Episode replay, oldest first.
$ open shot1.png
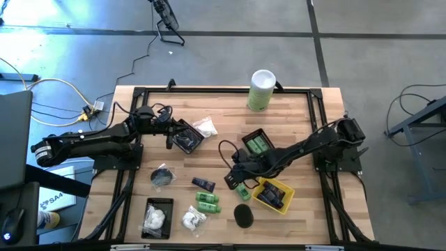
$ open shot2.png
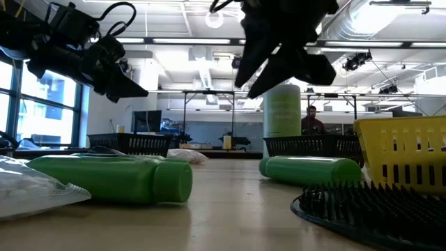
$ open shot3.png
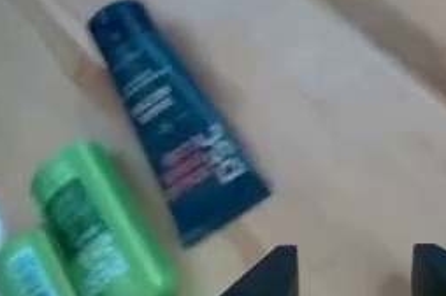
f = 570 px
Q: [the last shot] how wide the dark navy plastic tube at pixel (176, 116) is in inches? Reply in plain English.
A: Close to 1.3 inches.
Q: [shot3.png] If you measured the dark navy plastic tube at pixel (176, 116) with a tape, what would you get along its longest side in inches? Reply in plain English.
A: Best guess, 4.1 inches.
